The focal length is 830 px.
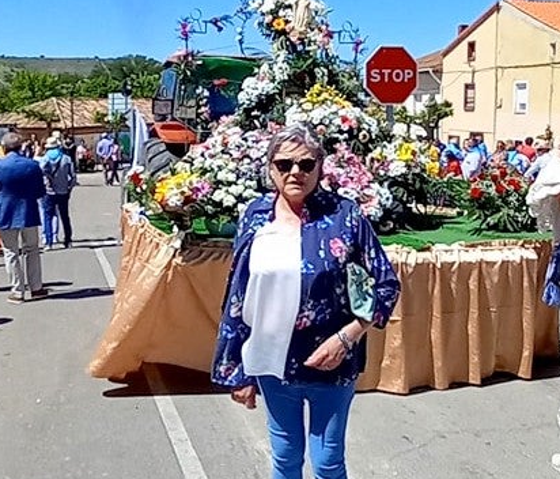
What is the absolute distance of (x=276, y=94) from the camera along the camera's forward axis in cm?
748

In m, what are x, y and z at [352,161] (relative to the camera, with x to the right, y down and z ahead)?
(0.59, -0.63, 6.71)

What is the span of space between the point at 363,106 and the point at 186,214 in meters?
2.63

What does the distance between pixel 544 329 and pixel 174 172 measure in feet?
10.3

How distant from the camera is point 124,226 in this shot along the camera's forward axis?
8364mm

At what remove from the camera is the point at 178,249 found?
19.5ft

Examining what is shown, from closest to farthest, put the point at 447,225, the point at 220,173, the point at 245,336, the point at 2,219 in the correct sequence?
the point at 245,336, the point at 220,173, the point at 447,225, the point at 2,219

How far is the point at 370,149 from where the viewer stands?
7202mm

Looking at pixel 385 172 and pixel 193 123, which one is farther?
pixel 193 123

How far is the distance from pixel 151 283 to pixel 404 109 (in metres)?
4.05

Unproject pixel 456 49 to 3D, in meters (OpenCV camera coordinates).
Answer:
(9.27, -9.98, 43.80)

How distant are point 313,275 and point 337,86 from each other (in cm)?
495

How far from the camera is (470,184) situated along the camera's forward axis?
7.20m

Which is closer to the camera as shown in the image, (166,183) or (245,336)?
(245,336)

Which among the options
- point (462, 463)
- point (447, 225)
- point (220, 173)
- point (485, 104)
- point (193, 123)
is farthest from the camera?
point (485, 104)

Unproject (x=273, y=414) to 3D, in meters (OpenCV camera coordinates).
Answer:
(-0.02, 0.68, 3.26)

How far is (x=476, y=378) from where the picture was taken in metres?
5.97

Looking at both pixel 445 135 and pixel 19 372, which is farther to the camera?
pixel 445 135

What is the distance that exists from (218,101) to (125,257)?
167 inches

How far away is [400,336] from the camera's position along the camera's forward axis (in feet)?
19.0

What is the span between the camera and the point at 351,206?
10.7 ft

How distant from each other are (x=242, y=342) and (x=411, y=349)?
9.13 feet

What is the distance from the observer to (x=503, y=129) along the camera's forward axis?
39.0 meters
